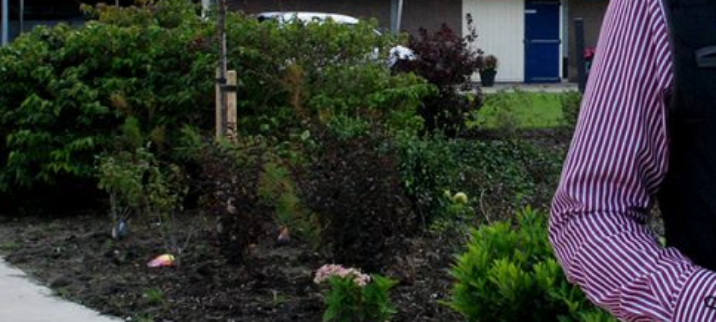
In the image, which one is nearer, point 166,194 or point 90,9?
point 166,194

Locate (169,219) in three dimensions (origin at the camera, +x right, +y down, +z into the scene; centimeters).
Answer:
(-133, 41, 1089)

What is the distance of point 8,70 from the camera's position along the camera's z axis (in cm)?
1284

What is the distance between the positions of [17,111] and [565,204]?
34.9ft

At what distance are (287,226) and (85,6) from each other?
4.85m

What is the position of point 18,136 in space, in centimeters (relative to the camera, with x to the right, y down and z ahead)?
(-275, -20, 1253)

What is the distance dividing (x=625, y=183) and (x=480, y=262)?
4361mm

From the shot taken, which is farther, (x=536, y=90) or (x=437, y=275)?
(x=536, y=90)

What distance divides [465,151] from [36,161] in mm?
3572

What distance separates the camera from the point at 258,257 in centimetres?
982

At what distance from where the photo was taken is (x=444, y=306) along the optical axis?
8.06 metres

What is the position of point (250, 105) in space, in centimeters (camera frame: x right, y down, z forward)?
(-90, -47, 1296)

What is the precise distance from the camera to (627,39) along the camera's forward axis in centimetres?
250

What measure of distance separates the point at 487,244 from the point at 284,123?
5834mm

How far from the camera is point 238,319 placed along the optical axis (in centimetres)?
827

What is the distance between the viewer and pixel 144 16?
1355 cm

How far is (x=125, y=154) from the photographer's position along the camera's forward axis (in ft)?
36.4

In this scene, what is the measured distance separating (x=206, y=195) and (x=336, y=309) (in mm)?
2428

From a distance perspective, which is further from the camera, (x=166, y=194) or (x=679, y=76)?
(x=166, y=194)

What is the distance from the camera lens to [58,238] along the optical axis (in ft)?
37.8

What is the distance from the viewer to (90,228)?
11941 mm

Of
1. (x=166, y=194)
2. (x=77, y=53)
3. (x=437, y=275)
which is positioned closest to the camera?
(x=437, y=275)

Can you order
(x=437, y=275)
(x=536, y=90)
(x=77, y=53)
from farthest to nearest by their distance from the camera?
(x=536, y=90), (x=77, y=53), (x=437, y=275)
